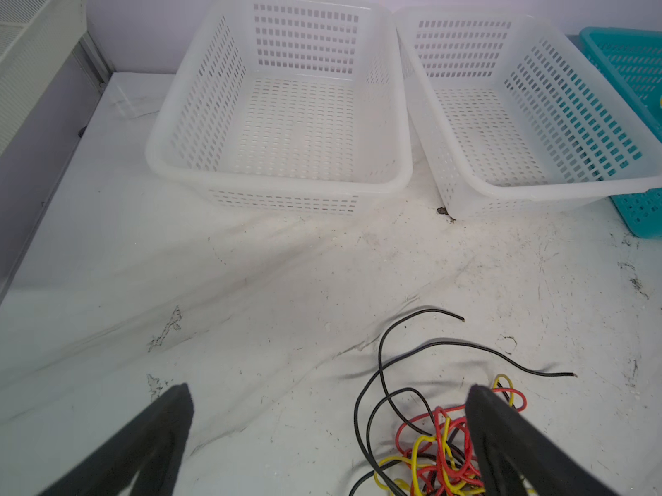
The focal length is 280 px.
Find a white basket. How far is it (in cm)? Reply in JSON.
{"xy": [282, 122], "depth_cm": 43.9}
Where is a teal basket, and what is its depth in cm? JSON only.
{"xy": [643, 60], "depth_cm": 48.5}
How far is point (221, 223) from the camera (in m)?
0.359
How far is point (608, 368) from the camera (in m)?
0.312
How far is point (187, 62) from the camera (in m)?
0.333
